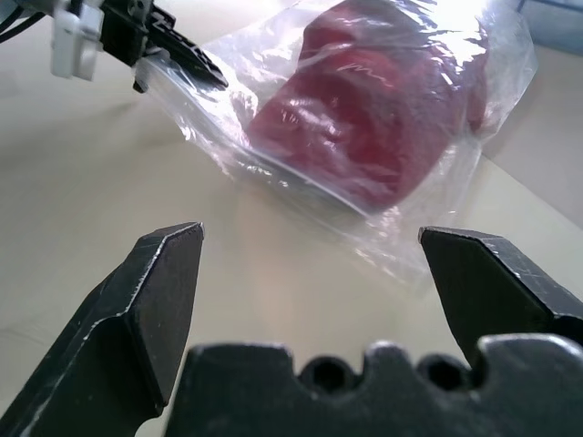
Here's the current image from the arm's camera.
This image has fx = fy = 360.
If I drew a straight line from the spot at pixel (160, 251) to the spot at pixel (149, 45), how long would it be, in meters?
about 0.253 metres
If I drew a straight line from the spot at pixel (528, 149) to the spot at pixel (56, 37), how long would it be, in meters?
about 0.335 metres
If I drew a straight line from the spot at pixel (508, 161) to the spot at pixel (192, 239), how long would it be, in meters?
about 0.250 metres
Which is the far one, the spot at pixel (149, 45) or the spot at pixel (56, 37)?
the spot at pixel (149, 45)
